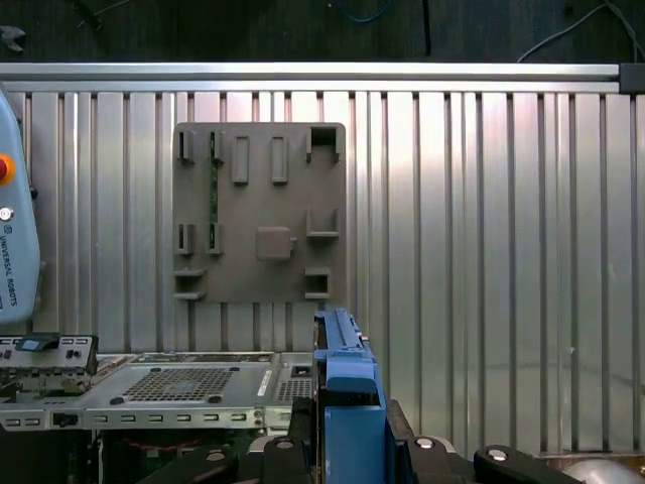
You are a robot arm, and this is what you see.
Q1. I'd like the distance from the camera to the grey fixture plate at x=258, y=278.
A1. 48.2 centimetres

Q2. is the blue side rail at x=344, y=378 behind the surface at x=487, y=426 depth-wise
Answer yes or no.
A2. no

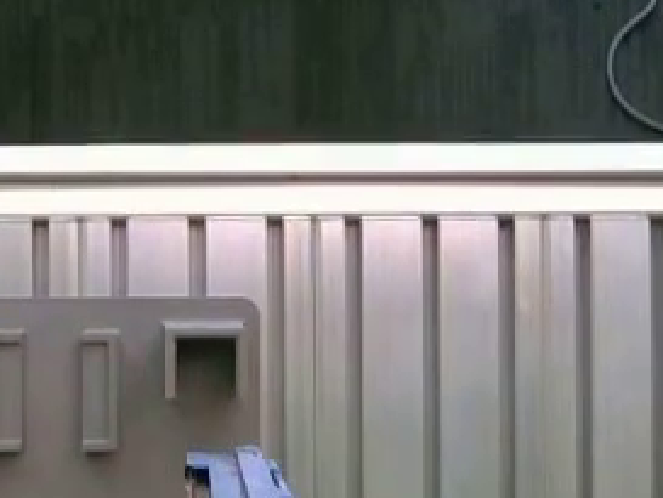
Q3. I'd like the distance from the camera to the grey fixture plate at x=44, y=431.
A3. 45.6 centimetres

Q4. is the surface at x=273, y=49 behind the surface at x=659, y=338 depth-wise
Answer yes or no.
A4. yes

